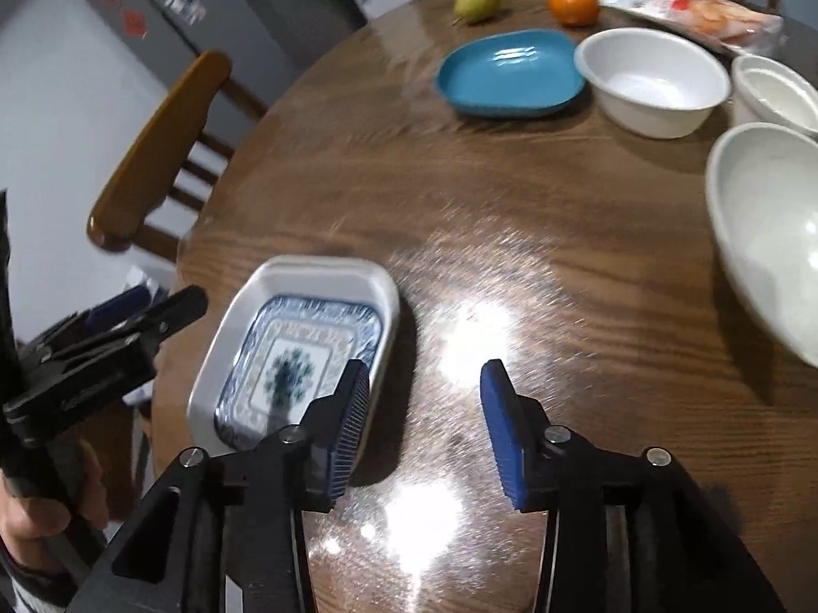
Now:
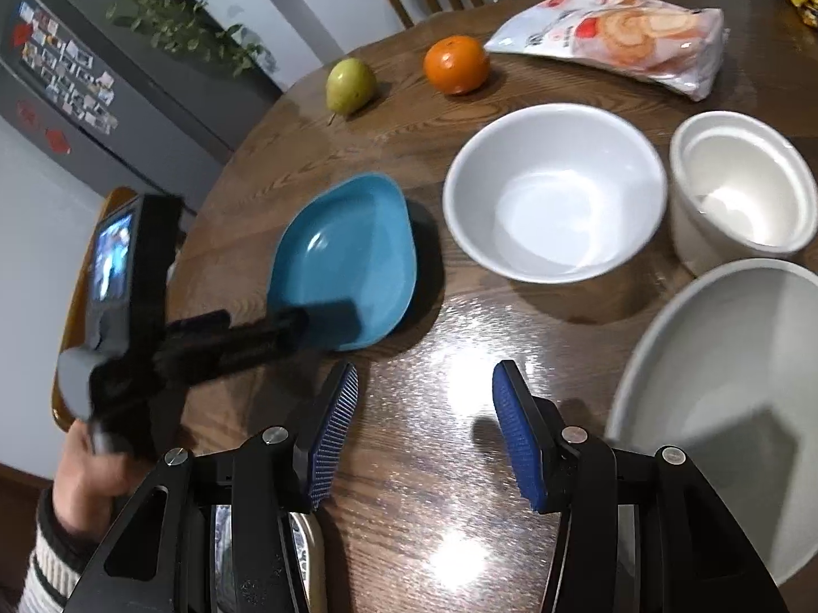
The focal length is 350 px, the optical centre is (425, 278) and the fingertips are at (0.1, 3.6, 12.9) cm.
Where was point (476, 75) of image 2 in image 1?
[589, 14]
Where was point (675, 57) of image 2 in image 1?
[741, 34]
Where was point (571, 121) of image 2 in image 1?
[666, 43]
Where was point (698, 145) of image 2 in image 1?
[752, 73]
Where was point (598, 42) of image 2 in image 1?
[687, 14]
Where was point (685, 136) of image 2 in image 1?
[743, 63]
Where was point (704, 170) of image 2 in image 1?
[756, 93]
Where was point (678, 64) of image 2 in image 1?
[742, 39]
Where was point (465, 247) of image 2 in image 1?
[593, 80]
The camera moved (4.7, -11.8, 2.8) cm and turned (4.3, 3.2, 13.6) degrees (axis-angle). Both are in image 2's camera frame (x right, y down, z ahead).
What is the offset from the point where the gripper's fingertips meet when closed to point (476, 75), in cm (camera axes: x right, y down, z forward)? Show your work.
In image 1: (589, 14)
Lens distortion: too large to triangulate
Depth ~ 26.1 cm
Right of the camera ~ 4.3 cm
Down from the camera ~ -17.4 cm
Offset = (right, down, depth) - fingertips = (4.3, -17.4, 26.1) - (0.1, 3.6, 12.9) = (4.2, -21.0, 13.2) cm
If I closed now, would that point be between the fingertips? no
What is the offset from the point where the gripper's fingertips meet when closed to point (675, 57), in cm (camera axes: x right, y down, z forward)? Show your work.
In image 1: (741, 34)
Lens distortion: too large to triangulate
Depth ~ 15.8 cm
Right of the camera ~ 17.2 cm
Down from the camera ~ -15.3 cm
Offset = (right, down, depth) - fingertips = (17.2, -15.3, 15.8) - (0.1, 3.6, 12.9) = (17.1, -18.9, 2.9) cm
If I closed now, would that point be between the fingertips? no
